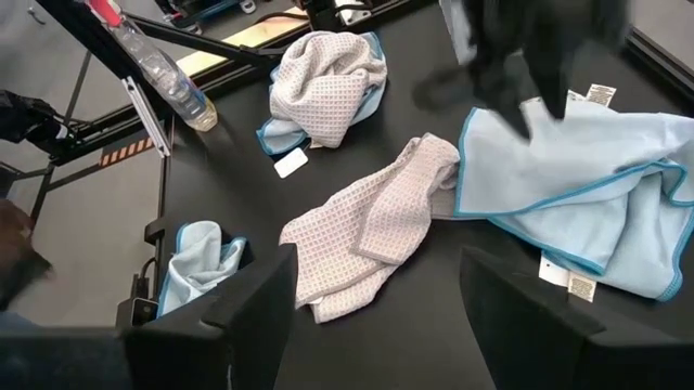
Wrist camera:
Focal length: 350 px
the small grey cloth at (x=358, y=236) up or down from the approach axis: down
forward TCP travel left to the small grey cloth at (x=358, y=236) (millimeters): 285
